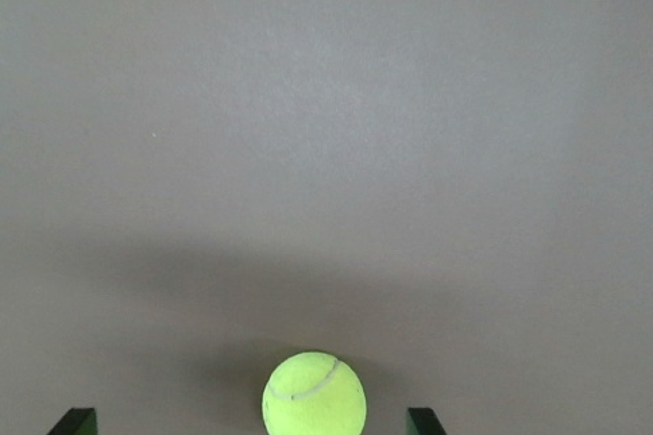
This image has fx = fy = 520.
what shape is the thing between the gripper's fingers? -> round, like a sphere
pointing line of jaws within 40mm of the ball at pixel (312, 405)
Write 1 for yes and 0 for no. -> 0
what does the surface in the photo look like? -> it's a plain, smooth grey surface with some soft shadows on it.
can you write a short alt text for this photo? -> a bright yellow-green tennis ball on a plain grey surface, with two dark gripper tips at the bottom edge.
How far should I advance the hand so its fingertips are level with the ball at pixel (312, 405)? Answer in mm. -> 142mm
